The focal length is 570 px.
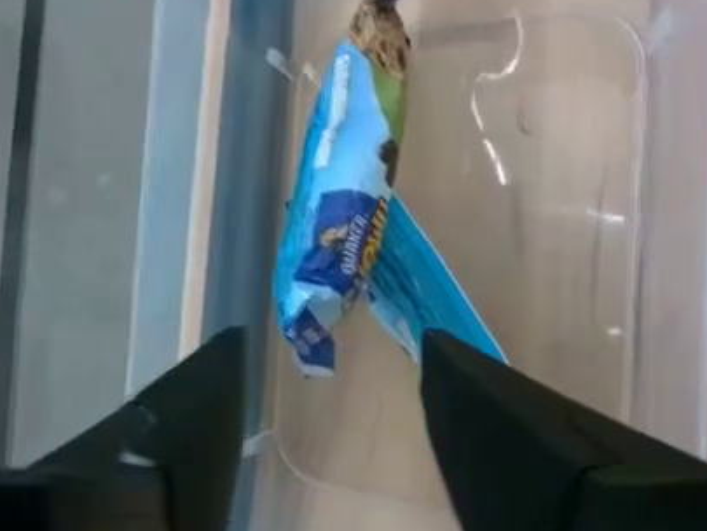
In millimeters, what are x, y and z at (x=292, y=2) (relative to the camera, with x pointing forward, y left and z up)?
(222, 25, 105)

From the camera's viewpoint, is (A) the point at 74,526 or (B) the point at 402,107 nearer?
(A) the point at 74,526

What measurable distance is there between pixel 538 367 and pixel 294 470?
0.319 ft

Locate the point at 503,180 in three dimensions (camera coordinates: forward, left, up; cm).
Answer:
(20.0, -5.0, 2.9)

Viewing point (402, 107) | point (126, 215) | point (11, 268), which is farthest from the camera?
point (11, 268)

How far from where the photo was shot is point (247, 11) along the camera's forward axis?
20.4cm

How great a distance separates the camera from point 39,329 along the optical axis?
52.08 inches

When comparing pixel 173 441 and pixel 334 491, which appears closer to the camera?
pixel 173 441

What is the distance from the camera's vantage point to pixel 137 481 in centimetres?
5.2

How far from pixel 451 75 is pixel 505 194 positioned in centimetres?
4.7

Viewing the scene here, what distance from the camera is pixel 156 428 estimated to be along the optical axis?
64 mm

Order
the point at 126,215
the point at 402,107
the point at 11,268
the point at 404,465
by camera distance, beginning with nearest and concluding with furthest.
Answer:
1. the point at 402,107
2. the point at 404,465
3. the point at 126,215
4. the point at 11,268

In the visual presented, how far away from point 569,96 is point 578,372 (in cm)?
9.0

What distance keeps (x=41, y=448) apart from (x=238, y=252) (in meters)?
1.383

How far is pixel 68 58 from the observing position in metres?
1.329

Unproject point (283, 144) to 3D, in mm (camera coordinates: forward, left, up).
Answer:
(220, 28, 48)

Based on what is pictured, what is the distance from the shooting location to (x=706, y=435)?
182 mm

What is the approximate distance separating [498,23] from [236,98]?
0.317 ft

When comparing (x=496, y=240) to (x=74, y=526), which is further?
(x=496, y=240)

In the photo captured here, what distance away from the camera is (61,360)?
1294mm

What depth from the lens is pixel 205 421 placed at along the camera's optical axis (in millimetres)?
70

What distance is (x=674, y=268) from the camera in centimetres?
18.6

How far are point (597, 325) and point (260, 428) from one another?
0.405ft
